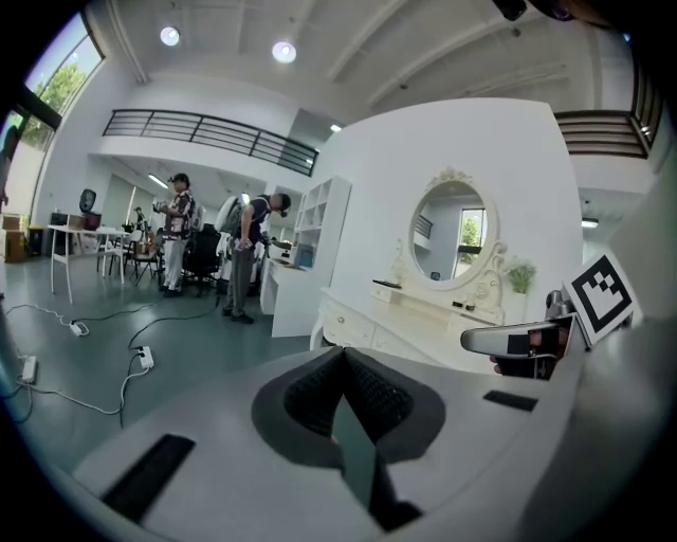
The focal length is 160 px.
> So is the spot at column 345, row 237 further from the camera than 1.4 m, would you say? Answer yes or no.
yes
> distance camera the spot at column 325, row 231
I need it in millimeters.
~1712 mm
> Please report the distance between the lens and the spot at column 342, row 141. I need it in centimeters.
~238.8 cm
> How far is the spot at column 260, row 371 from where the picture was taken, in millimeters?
~70 mm
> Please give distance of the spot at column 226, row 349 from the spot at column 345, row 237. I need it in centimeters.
~157.3 cm
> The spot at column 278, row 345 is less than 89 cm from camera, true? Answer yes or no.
no
